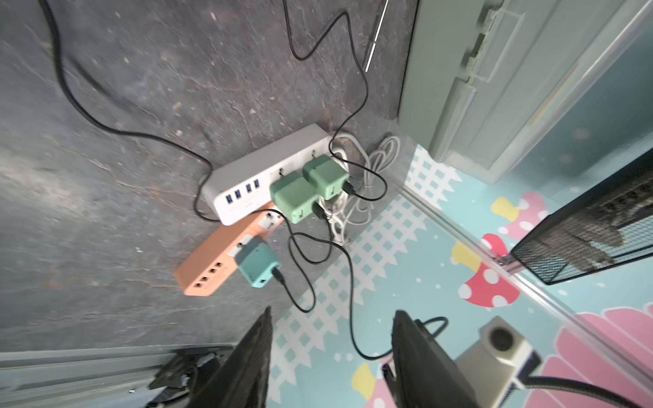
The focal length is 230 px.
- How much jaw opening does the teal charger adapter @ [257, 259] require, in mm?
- 51 millimeters
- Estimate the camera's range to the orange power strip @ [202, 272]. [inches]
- 10.5 inches
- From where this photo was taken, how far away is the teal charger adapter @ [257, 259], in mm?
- 282 millimeters
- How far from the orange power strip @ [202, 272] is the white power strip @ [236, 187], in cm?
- 11.5 centimeters
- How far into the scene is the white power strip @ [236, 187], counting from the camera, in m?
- 0.227 meters
